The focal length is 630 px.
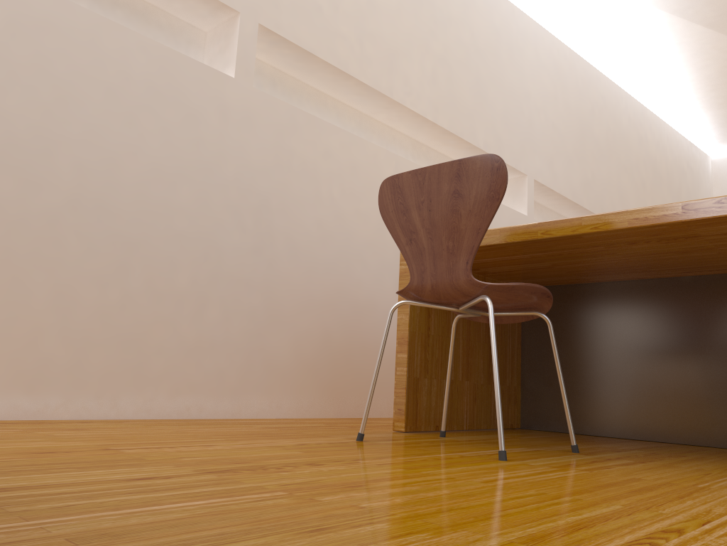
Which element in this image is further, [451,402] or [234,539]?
[451,402]

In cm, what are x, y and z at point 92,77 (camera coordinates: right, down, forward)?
(-81, -59, 189)

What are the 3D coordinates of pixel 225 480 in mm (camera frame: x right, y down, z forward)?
(-194, 291, 886)

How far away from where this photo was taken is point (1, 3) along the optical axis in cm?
172

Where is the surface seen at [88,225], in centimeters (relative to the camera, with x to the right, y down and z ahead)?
(-81, -14, 185)

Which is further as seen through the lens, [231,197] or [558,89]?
[558,89]

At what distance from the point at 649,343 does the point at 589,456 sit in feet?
2.72

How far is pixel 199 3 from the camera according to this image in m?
2.29

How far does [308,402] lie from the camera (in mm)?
2428

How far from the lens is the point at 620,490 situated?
990mm

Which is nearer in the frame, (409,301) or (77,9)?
(409,301)

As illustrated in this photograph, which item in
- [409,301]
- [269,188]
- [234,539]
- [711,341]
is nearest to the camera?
[234,539]

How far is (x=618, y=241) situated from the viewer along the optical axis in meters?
1.71

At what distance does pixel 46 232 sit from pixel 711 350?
2074mm

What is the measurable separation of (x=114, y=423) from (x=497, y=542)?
54.9 inches

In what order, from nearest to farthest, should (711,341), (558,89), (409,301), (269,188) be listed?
(409,301), (711,341), (269,188), (558,89)

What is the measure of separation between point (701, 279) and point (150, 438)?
1790mm

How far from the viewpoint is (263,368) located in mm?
2279

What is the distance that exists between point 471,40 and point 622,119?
7.65ft

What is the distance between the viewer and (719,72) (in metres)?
5.64

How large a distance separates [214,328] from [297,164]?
0.75 m

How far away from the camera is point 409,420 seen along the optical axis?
77.0 inches

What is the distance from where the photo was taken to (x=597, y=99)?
192 inches
